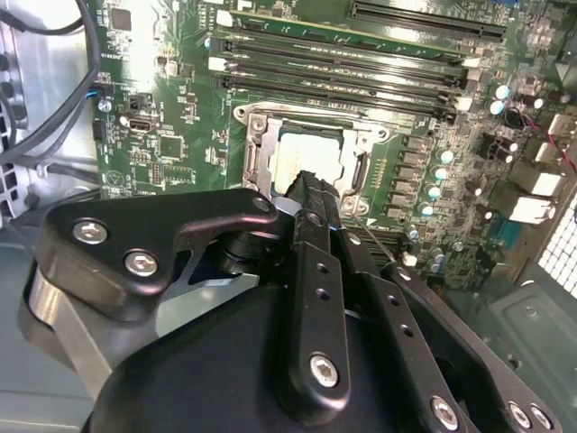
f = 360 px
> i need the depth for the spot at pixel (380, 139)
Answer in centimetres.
23.7 centimetres
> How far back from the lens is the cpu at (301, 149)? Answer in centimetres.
23.4 centimetres
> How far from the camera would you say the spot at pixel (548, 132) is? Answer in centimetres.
22.2 centimetres
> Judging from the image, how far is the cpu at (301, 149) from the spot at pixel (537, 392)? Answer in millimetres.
194 millimetres
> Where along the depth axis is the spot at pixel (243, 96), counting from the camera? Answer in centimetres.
22.6 centimetres
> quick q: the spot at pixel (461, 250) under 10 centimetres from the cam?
nope
